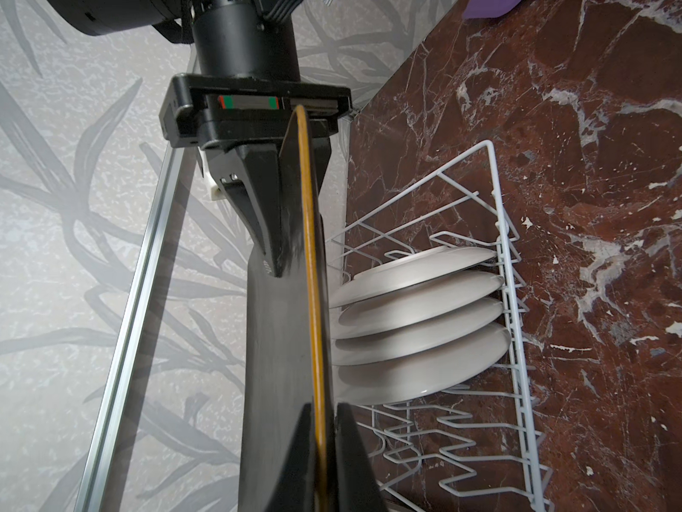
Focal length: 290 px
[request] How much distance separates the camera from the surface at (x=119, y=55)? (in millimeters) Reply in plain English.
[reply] Its depth is about 556 millimetres.
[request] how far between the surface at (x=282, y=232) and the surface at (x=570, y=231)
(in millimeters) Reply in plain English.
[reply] ~296 millimetres
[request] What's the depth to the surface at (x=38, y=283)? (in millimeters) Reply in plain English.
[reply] I'd estimate 427 millimetres.
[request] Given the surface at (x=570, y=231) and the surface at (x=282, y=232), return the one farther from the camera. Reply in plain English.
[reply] It would be the surface at (x=570, y=231).
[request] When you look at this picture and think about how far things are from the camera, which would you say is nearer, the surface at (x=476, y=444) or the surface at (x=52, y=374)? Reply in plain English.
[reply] The surface at (x=476, y=444) is nearer the lens.
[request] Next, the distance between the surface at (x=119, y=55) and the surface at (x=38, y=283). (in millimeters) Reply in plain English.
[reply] Around 437 millimetres, point to point.
